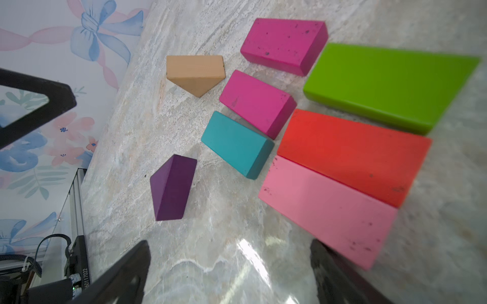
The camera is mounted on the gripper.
Which is nearer the gripper, the matte teal rectangular block @ (x=242, y=147) or the purple prism @ (x=171, y=179)?
A. the matte teal rectangular block
B. the purple prism
A
What's the camera's distance to the pink brick @ (x=349, y=220)?
A. 0.081 m
B. 0.019 m
C. 0.039 m
D. 0.009 m
A
Before approaching the pink brick @ (x=349, y=220), how far must I move horizontally and vertically to be lined up?
A. 0.055 m to the left / 0.025 m up
B. 0.055 m to the right / 0.025 m up
C. 0.055 m to the right / 0.025 m down
D. 0.055 m to the left / 0.025 m down
B
